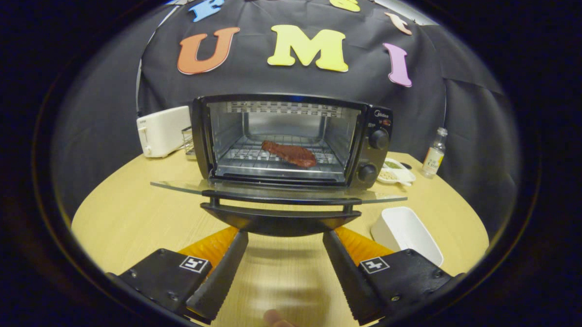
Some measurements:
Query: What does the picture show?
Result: A two-fingered gripper faces an open toaster oven on a wooden table, with colorful letters on a dark curtain behind it.
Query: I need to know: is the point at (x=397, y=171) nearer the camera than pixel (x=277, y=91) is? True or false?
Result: true
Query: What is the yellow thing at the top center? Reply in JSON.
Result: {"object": "yellow letter M"}
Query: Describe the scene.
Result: A black toaster oven with its glass door open sits on a light wooden table, with a reddish-brown piece of food that looks like meat on its rack. Around it are a white appliance on the left, and a white container and a clear bottle on the right. Two dark gripper fingers reach in from the bottom, and colorful letters hang on a dark curtain behind.
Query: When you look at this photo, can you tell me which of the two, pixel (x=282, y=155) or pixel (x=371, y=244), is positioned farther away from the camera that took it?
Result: pixel (x=282, y=155)
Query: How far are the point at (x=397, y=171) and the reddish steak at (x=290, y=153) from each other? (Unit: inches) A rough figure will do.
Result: 13 inches
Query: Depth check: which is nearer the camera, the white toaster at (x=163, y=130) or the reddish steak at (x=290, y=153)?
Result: the reddish steak
